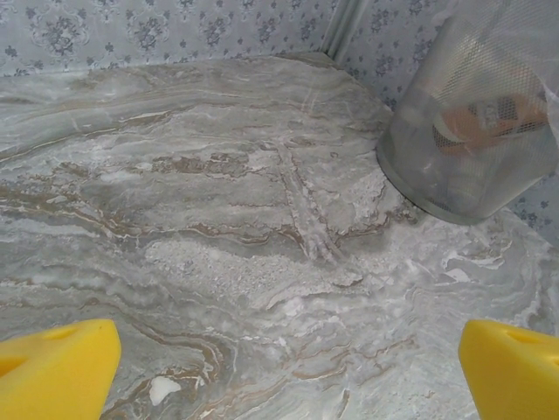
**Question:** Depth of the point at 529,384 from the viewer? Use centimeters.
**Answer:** 6.8 centimeters

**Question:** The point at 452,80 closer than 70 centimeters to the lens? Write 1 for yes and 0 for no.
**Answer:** 1

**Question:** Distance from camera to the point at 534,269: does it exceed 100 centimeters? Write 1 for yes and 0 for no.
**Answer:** 0

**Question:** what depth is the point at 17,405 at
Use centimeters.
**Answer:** 6.1 centimeters

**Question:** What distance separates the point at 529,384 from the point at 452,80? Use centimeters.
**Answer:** 42.4 centimeters

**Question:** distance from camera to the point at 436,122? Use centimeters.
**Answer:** 44.2 centimeters

